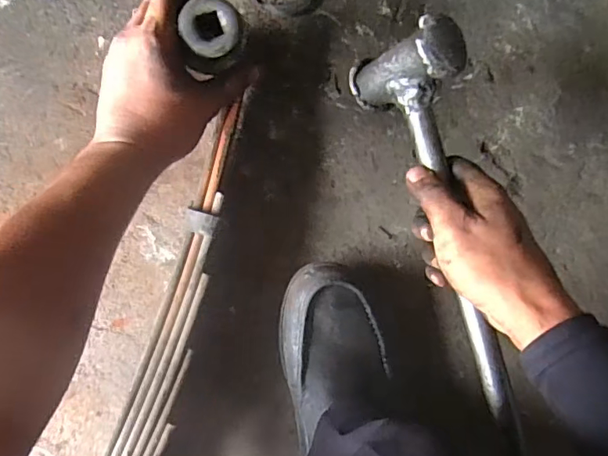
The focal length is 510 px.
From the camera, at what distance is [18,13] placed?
0.528 m

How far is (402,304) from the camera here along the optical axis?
1.843 ft

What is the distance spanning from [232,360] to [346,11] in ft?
1.300

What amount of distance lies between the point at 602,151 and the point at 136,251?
1.686ft

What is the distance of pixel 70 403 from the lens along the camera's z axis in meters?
0.566

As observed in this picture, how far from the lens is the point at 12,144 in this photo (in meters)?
0.539

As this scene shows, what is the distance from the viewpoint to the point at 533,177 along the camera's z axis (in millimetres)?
565

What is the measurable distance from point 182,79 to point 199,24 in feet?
0.141

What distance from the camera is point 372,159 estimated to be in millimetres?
555

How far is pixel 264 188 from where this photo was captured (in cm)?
55.5

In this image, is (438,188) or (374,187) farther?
(374,187)

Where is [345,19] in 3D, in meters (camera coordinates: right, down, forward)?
(0.043, -0.221, 0.548)

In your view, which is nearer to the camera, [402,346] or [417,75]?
[417,75]

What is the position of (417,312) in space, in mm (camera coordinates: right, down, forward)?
(122, 91, 559)

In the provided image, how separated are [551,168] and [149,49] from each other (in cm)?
42.9

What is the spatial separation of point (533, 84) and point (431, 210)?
0.904ft

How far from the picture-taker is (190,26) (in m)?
0.393

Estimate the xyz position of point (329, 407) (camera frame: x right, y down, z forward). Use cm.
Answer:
(2.5, 17.4, 49.8)

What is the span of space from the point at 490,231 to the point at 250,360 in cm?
31.4

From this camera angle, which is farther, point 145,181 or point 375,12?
point 375,12

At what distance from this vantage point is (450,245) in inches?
14.30
